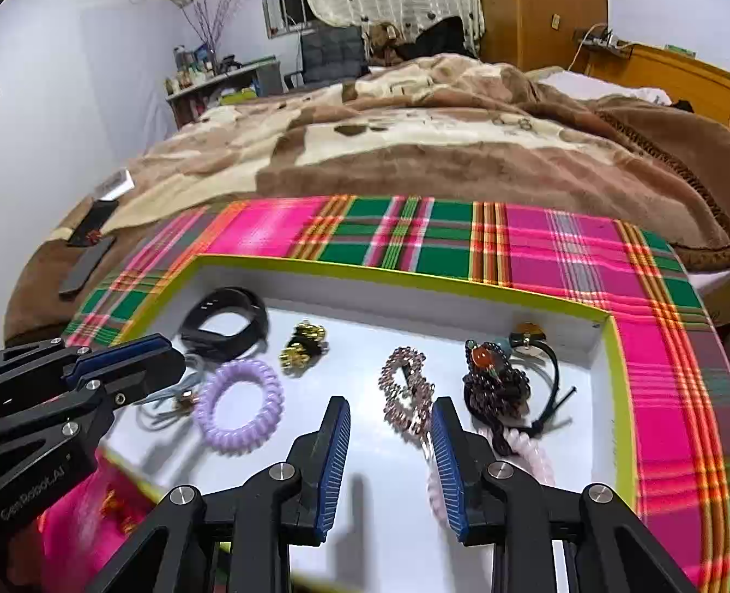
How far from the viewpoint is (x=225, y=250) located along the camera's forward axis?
0.29m

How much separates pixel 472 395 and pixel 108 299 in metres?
0.35

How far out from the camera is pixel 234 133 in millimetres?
845

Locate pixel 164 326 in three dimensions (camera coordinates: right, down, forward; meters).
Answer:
(-0.146, 0.019, 0.212)

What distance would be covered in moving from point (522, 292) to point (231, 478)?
17.6 cm

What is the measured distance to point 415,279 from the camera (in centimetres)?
18.2

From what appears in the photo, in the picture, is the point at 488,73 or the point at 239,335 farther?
the point at 488,73

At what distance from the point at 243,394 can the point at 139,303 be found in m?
0.17

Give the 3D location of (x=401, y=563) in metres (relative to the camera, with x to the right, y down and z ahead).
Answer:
(0.013, 0.107, 0.103)

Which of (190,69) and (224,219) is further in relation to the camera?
(190,69)

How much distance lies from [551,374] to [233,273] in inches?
8.51

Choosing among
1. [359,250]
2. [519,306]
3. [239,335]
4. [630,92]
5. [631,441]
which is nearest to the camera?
[631,441]

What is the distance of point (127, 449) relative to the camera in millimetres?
152

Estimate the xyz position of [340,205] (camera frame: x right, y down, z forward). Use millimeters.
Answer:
(-25, -89, 320)

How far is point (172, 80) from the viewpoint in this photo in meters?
1.75

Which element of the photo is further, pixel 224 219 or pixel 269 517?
pixel 224 219

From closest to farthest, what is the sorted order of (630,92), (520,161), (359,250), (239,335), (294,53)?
1. (239,335)
2. (359,250)
3. (520,161)
4. (630,92)
5. (294,53)

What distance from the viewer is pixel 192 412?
16.9 centimetres

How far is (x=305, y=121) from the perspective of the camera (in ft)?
2.58

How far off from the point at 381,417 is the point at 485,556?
0.08 meters

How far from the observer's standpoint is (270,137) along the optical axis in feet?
2.39

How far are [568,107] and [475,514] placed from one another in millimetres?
1022

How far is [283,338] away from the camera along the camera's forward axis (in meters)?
0.20
